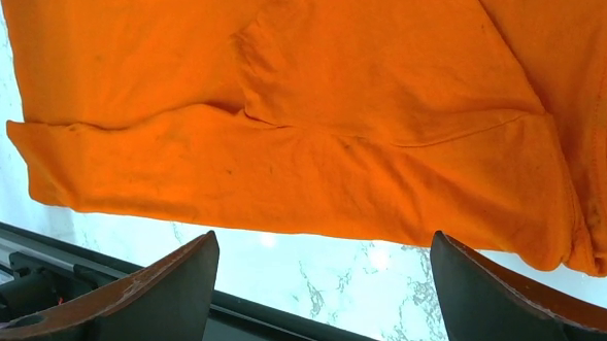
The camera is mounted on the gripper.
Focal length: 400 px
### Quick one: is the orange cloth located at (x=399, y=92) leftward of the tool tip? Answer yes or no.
no

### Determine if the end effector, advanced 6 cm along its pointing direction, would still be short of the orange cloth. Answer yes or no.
yes

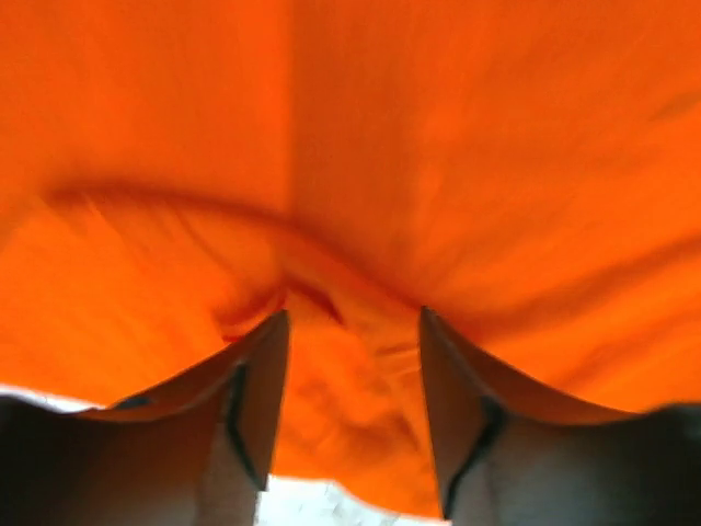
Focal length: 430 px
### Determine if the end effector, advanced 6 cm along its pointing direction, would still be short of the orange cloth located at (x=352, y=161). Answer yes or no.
no

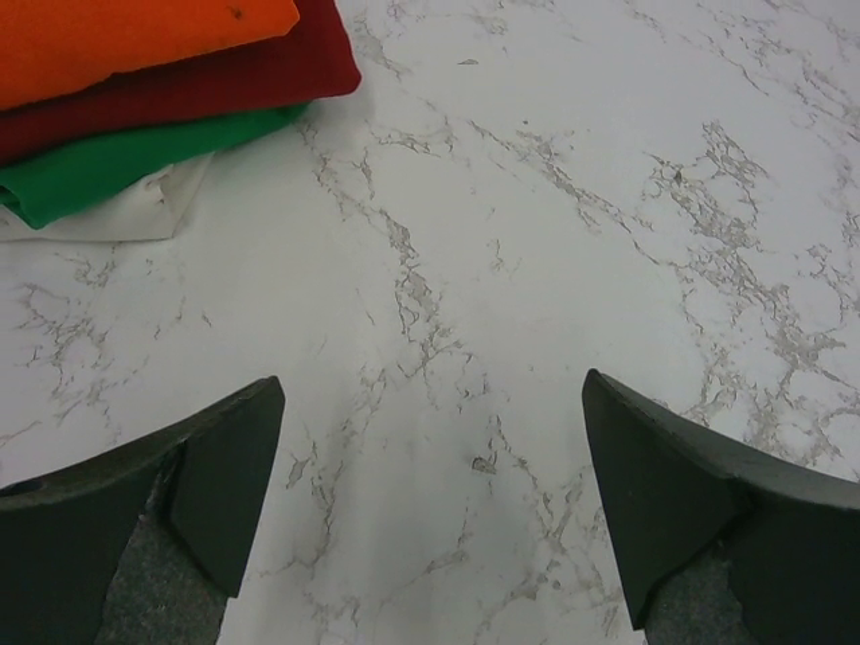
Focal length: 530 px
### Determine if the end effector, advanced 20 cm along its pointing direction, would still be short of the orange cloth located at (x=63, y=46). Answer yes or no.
no

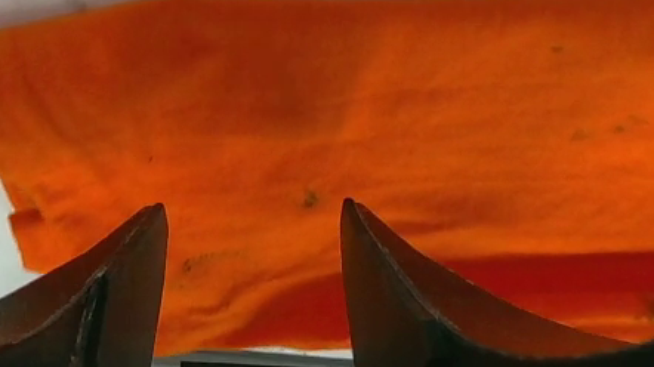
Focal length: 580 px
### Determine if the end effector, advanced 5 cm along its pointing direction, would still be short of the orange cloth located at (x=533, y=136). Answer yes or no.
no

